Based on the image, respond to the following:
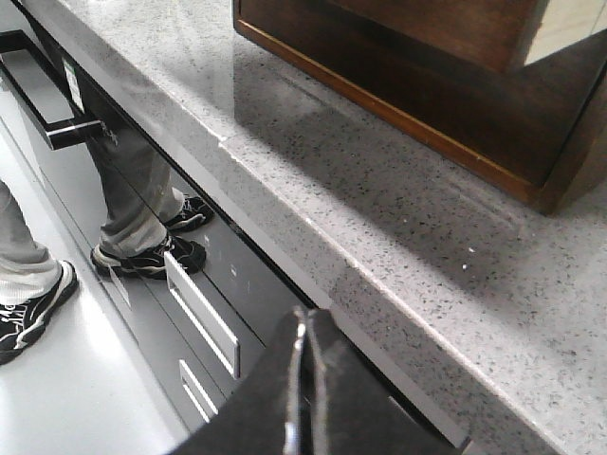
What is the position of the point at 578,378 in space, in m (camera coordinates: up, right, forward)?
(-0.069, 0.115, 0.200)

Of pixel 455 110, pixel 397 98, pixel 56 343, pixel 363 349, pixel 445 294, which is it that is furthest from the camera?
pixel 56 343

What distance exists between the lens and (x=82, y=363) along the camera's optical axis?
1.11m

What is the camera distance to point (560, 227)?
278 mm

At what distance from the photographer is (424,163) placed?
12.56 inches

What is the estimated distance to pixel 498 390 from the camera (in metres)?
0.19

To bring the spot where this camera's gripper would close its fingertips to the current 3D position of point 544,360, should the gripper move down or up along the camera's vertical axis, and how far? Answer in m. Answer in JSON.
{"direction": "down", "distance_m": 0.031}

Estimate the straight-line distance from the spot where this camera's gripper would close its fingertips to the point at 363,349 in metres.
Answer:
0.15

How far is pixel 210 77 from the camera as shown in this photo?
1.276 feet

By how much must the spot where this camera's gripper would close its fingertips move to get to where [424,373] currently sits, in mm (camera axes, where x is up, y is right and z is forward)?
(-43, 55, 105)

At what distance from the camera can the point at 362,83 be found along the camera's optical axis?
362 mm

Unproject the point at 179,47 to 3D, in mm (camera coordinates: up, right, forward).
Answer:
(156, -117, 429)

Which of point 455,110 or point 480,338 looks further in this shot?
point 455,110

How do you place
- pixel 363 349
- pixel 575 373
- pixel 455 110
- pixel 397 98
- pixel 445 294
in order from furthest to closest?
pixel 397 98, pixel 455 110, pixel 363 349, pixel 445 294, pixel 575 373

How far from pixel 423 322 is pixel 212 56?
31.4 cm

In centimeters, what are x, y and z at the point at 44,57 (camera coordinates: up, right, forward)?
(28.6, -46.9, 83.5)

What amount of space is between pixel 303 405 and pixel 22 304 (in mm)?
1293

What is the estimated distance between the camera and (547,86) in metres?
0.25

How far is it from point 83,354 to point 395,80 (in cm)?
108.7

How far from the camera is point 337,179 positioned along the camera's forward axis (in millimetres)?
297

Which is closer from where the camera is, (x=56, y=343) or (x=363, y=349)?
(x=363, y=349)

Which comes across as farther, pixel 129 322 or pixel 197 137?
pixel 129 322

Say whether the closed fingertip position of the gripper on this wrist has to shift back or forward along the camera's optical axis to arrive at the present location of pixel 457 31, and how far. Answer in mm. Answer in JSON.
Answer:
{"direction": "forward", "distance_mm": 51}

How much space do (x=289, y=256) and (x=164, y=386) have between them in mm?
884

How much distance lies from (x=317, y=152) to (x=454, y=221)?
103 mm

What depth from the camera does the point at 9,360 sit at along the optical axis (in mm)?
1100

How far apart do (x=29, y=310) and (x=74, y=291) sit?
0.409 feet
